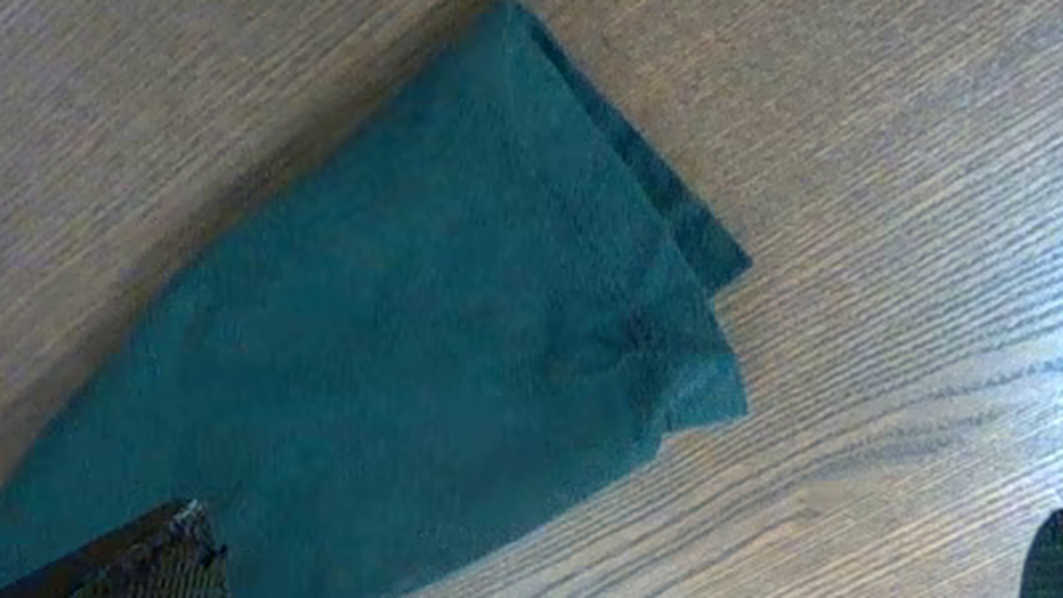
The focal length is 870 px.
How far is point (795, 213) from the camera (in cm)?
25.2
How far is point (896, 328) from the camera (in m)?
0.254
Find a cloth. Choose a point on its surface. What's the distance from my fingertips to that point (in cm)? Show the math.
Where the fingertips would meet: at (620, 550), depth ≈ 9.5 cm
Cloth: at (431, 352), depth ≈ 27.2 cm
Ahead = object depth − fingertip depth = 27.2 − 9.5 = 17.7 cm
Right of the fingertips ≈ -6.0 cm
Down from the fingertips ≈ 0.3 cm
Total distance = √(ahead² + right² + down²) = √(17.7² + (-6.0)² + 0.3²) = 18.7 cm
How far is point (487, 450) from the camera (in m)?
0.279
